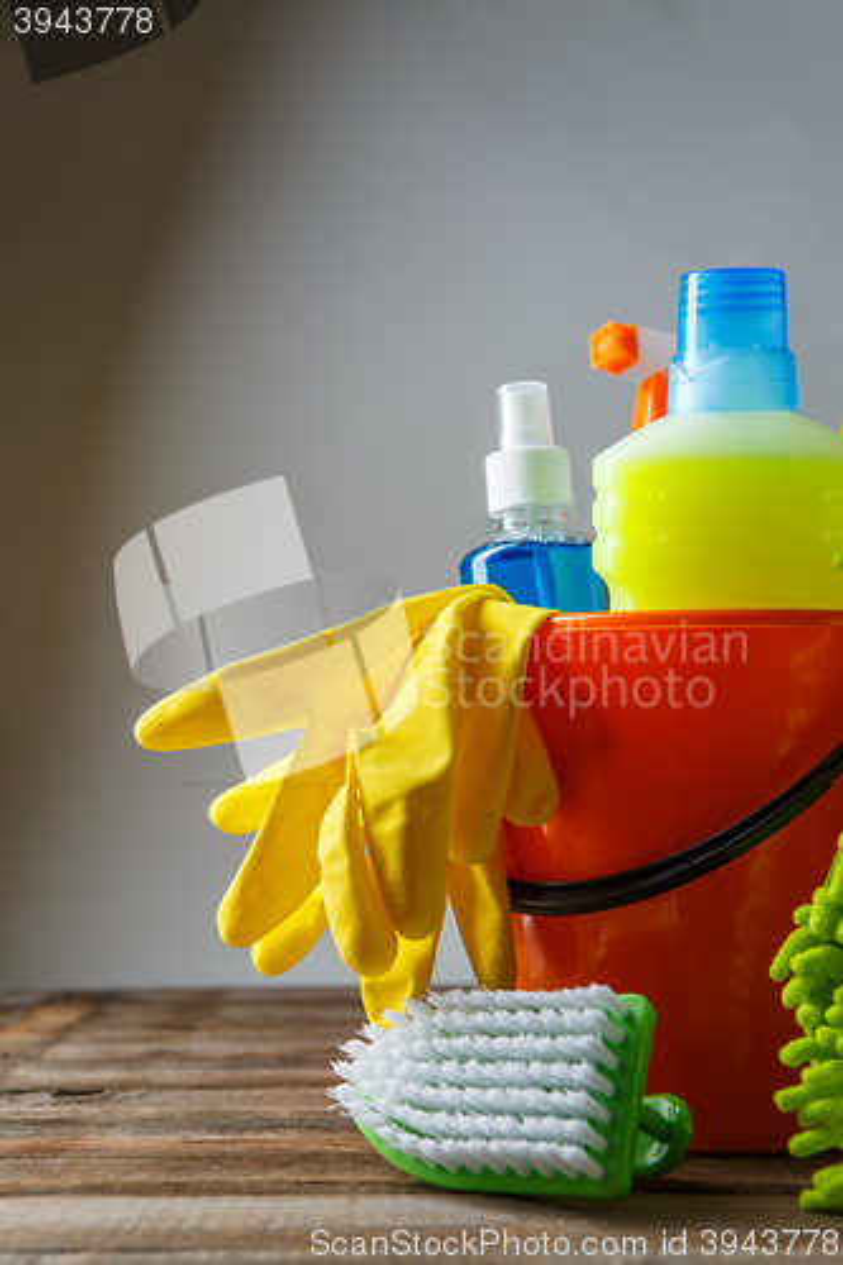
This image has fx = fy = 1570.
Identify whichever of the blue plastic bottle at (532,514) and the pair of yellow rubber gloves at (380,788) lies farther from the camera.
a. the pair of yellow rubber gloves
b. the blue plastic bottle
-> b
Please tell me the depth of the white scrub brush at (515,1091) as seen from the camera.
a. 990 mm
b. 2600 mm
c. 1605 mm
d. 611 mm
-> d
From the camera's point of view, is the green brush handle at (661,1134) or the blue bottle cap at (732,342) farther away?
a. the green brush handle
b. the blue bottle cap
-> b
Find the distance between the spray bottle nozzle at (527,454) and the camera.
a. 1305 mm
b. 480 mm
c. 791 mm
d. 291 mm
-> c
